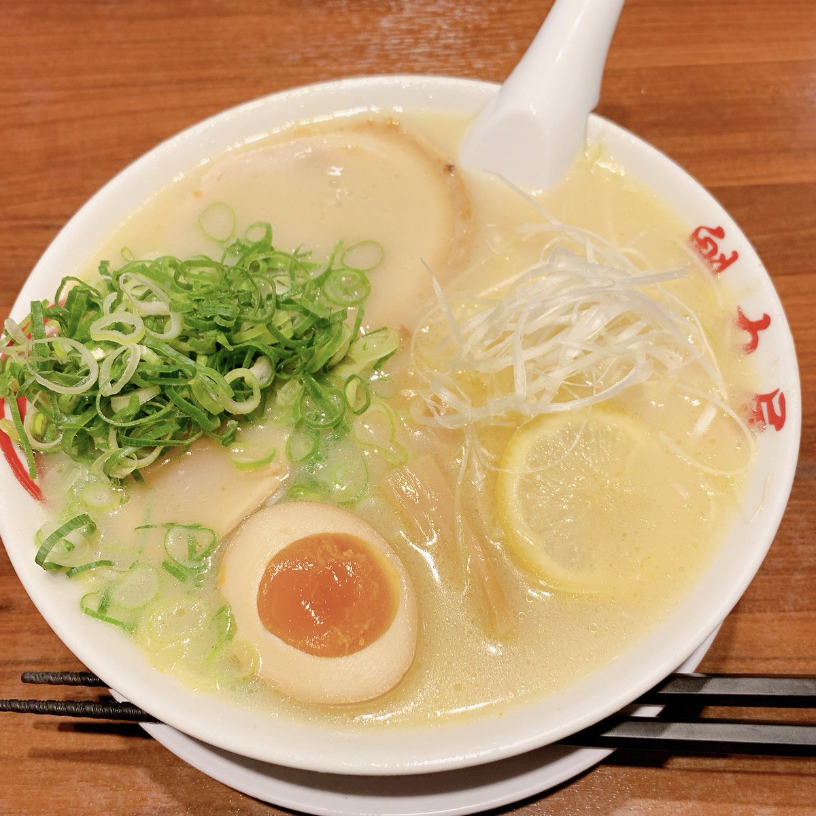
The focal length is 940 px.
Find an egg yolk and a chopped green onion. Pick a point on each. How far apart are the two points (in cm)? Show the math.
Egg yolk: pixel (327, 595), depth ≈ 22.8 cm
Chopped green onion: pixel (62, 535), depth ≈ 23.4 cm
Gap in the image plane ≈ 6.8 cm
Depth gap = 23.4 - 22.8 = 0.6 cm
Distance = √(gap in the image plane² + depth gap²) = √(6.8² + 0.6²) = 6.8 cm
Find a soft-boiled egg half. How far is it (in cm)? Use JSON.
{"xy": [319, 602], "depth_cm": 22.9}
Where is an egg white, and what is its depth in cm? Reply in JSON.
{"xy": [290, 659], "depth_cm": 22.7}
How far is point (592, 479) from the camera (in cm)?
24.9
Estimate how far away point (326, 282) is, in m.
0.28
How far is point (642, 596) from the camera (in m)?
0.24
